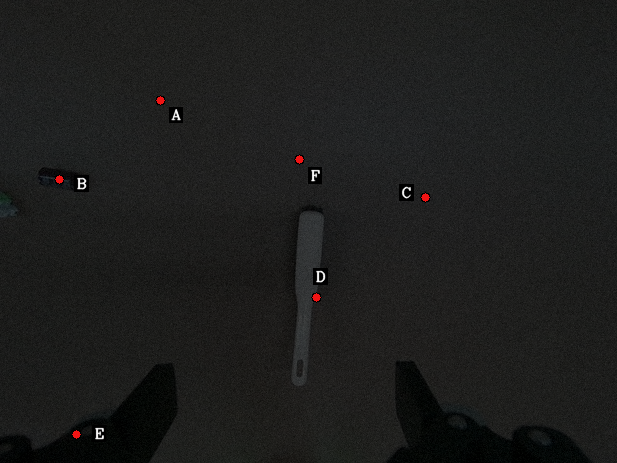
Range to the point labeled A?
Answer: 590 mm
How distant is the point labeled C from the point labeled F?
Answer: 217 mm
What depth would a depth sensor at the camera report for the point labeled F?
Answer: 606 mm
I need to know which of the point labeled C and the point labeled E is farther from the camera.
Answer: the point labeled C
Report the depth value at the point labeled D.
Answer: 651 mm
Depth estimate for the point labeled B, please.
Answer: 584 mm
